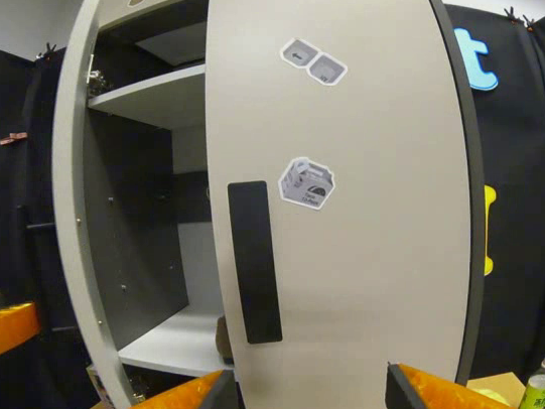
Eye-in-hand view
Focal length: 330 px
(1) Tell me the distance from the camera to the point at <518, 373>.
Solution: 76.2 cm
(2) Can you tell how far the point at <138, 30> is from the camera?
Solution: 42.9 cm
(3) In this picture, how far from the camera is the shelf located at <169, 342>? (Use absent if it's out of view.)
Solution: 48.4 cm
